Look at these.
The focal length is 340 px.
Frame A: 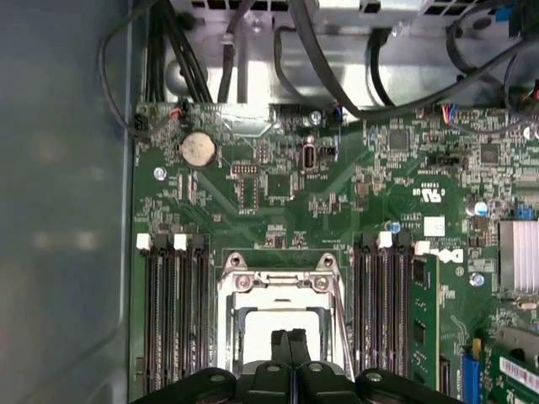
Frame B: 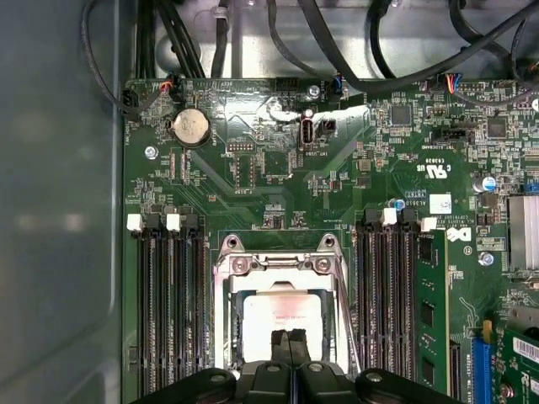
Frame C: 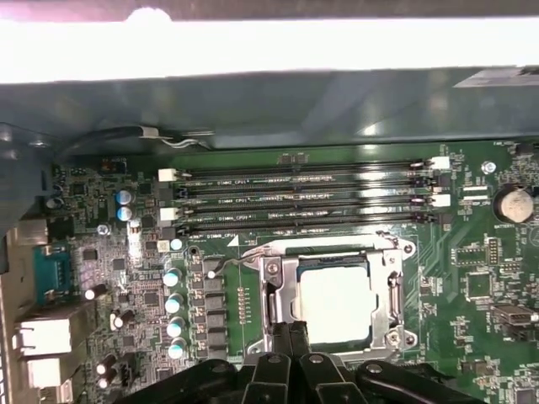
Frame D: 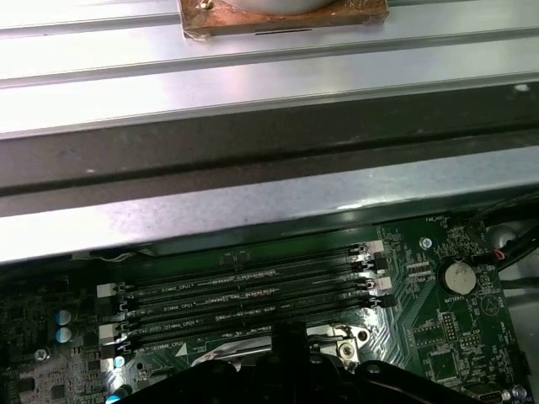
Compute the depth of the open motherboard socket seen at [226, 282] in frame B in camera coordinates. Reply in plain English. It's about 0.190 metres away.
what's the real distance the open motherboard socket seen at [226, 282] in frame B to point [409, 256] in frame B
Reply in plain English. The distance is about 0.106 metres.
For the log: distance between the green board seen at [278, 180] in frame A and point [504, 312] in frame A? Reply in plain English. That's roughly 0.164 metres.
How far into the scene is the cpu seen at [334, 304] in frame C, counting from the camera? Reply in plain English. Somewhere near 0.193 metres.
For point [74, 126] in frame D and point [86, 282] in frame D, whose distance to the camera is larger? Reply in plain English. Point [74, 126] in frame D is deeper.
